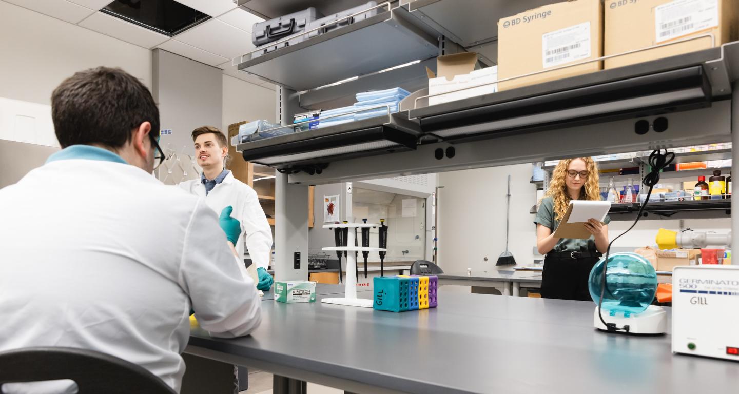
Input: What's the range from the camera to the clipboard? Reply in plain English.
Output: 2.67 meters, roughly.
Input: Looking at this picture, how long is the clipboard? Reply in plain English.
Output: Roughly 0.27 meters at its longest.
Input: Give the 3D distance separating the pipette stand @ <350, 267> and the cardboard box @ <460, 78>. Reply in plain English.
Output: Estimated: 1.04 meters.
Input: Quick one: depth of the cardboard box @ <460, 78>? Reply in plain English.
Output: Looks like 2.68 meters.
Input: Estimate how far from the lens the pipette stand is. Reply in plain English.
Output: Depth: 3.02 meters.
